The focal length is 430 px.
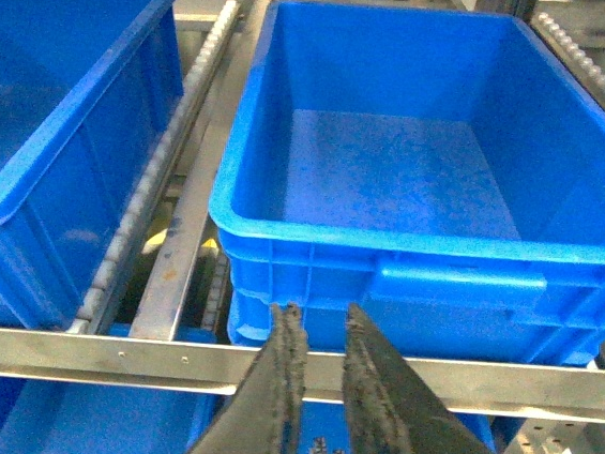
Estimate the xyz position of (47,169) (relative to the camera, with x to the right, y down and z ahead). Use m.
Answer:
(-0.197, -0.044, 0.322)

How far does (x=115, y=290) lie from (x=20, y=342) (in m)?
0.09

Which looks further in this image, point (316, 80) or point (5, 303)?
point (316, 80)

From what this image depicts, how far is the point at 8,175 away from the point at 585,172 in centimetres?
46.3

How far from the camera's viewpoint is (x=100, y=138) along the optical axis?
410mm

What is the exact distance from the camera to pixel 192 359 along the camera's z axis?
1.127 ft

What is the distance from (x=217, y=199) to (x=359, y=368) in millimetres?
213

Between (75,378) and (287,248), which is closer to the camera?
(287,248)

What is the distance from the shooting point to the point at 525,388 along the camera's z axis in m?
0.35

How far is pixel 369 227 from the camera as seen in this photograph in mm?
516

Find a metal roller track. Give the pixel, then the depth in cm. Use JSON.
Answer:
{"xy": [148, 188], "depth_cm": 52.0}

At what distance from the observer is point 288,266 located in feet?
0.95

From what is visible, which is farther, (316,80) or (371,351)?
(316,80)

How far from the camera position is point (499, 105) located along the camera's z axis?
0.57 meters

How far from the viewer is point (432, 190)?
1.843 ft

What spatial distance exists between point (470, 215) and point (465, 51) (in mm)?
256

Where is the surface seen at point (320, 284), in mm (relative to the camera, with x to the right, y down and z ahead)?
(13, 40, 303)

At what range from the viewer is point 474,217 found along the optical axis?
526 millimetres
